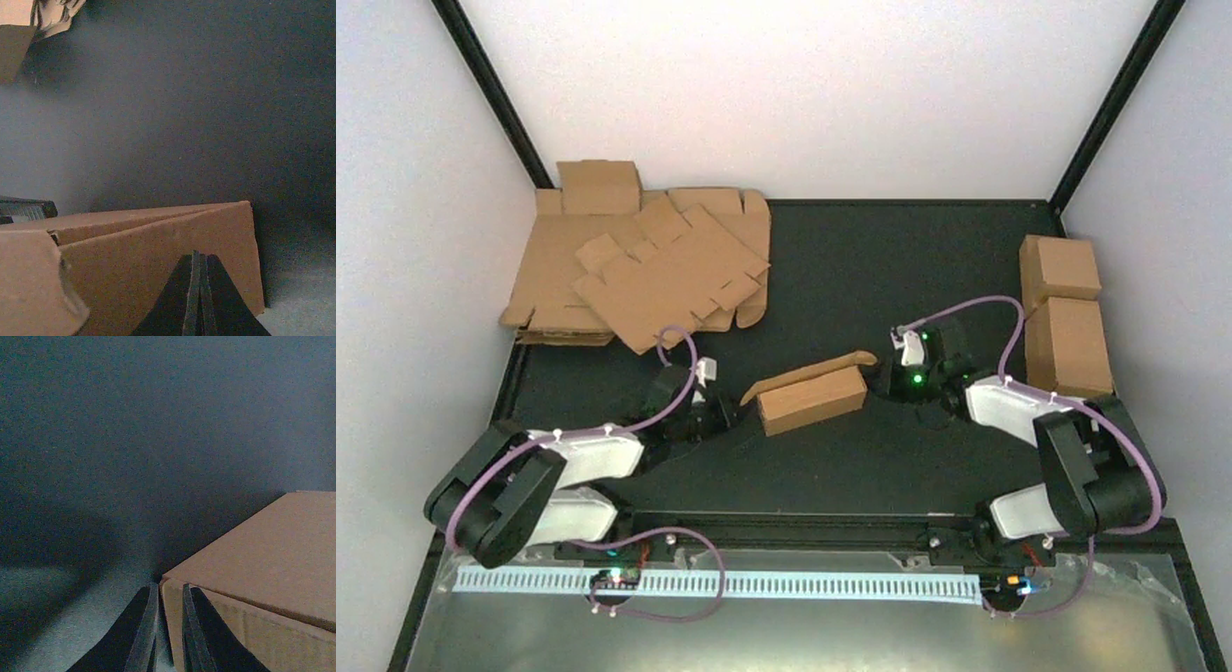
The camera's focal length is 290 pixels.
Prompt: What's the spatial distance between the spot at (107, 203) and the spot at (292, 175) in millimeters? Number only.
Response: 162

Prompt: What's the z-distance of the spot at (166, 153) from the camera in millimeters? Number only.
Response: 185

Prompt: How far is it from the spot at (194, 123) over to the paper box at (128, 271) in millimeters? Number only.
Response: 97

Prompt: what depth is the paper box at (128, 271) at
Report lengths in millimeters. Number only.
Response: 93

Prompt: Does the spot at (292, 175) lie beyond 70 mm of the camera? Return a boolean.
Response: true

